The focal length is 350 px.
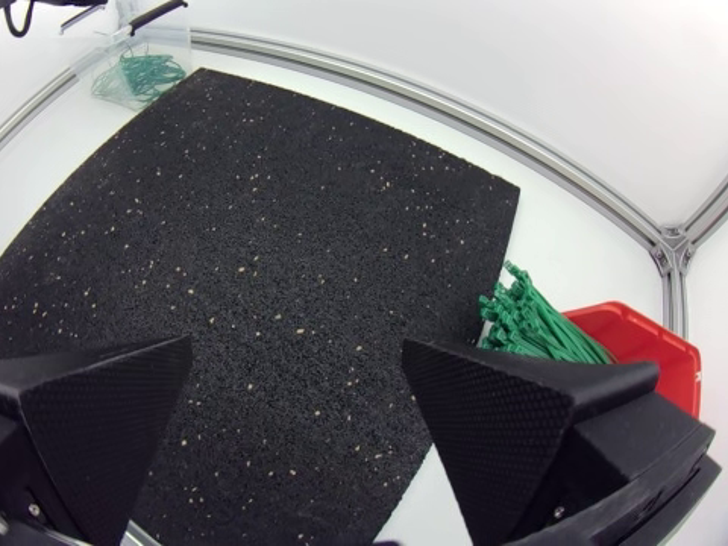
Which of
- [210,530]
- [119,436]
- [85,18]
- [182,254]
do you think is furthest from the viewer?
[85,18]

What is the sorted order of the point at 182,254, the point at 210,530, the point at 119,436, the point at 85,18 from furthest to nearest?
the point at 85,18
the point at 182,254
the point at 210,530
the point at 119,436

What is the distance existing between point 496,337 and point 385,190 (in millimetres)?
234

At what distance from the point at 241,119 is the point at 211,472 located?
1.524 ft

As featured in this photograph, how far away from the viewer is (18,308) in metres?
0.268

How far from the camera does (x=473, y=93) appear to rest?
0.501 m

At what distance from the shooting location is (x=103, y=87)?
16.97 inches

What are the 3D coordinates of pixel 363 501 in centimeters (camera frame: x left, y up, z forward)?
(-0.9, -20.6, 26.3)

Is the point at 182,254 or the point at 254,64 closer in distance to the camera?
the point at 182,254

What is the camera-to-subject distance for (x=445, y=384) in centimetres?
8.4

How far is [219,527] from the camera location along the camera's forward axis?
8.99 inches

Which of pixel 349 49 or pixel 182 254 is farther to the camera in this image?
pixel 349 49

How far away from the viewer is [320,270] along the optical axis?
35.9cm

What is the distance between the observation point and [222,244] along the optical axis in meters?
0.356

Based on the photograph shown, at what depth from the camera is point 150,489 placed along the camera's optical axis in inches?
9.03

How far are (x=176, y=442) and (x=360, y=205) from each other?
0.326m

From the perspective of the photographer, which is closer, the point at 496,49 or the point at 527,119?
the point at 496,49

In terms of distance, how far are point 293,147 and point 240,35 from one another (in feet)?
1.216

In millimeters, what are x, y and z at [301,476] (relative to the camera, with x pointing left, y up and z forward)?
(48, -183, 266)

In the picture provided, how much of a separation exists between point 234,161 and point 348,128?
0.171 m

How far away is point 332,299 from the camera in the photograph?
0.348 m

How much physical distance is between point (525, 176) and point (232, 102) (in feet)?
1.593

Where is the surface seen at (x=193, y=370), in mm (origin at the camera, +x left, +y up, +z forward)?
(159, -96, 291)
